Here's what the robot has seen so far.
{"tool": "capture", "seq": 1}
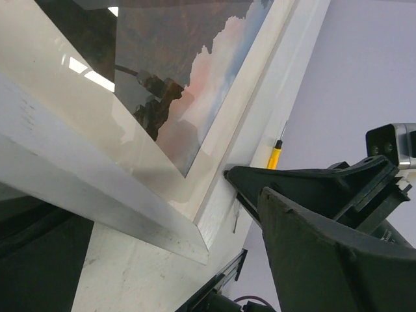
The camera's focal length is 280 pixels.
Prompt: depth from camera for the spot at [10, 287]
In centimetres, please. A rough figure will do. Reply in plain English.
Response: Looking through the camera, the spot at [10, 287] is about 7cm away.

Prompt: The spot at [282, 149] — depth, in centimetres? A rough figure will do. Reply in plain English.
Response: Along the camera's viewing axis, the spot at [282, 149] is 79cm out.

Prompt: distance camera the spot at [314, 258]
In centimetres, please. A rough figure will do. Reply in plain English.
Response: The spot at [314, 258] sits 8cm from the camera.

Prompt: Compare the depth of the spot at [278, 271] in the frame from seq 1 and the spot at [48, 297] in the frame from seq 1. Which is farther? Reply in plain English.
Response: Comparing the spot at [278, 271] in the frame from seq 1 with the spot at [48, 297] in the frame from seq 1, the object at greater depth is the spot at [278, 271] in the frame from seq 1.

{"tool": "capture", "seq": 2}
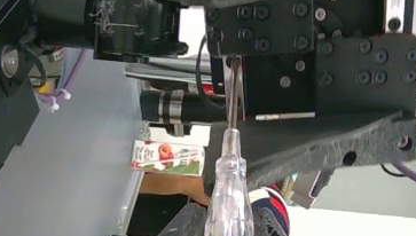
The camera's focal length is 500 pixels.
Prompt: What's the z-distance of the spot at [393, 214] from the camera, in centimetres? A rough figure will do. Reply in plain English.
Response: The distance between the lens and the spot at [393, 214] is 278cm.

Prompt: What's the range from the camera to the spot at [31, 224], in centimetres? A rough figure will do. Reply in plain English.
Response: Along the camera's viewing axis, the spot at [31, 224] is 57cm out.

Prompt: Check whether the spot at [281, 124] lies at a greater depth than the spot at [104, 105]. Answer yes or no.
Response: no

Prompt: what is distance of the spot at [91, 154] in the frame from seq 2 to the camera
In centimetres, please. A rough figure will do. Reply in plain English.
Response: The spot at [91, 154] in the frame from seq 2 has a depth from the camera of 76cm.

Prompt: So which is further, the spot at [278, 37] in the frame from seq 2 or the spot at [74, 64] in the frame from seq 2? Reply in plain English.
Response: Ranking the spot at [278, 37] in the frame from seq 2 and the spot at [74, 64] in the frame from seq 2 by depth, the farther comes out as the spot at [74, 64] in the frame from seq 2.

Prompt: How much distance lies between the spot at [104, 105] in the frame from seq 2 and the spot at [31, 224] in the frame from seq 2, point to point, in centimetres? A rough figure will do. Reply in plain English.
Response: A string stretched from the spot at [104, 105] in the frame from seq 2 to the spot at [31, 224] in the frame from seq 2 would measure 27cm.

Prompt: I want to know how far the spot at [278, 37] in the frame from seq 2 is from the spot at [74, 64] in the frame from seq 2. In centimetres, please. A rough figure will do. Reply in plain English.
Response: Going straight from the spot at [278, 37] in the frame from seq 2 to the spot at [74, 64] in the frame from seq 2 covers 47cm.

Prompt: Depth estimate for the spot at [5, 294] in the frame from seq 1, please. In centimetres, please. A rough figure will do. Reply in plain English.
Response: The camera is separated from the spot at [5, 294] in the frame from seq 1 by 7cm.

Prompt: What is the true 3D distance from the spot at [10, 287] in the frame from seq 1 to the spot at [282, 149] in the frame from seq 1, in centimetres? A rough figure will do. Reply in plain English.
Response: Straight-line distance, the spot at [10, 287] in the frame from seq 1 to the spot at [282, 149] in the frame from seq 1: 77cm.

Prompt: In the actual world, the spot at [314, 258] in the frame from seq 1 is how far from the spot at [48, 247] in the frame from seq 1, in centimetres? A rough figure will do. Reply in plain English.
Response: Going straight from the spot at [314, 258] in the frame from seq 1 to the spot at [48, 247] in the frame from seq 1 covers 9cm.

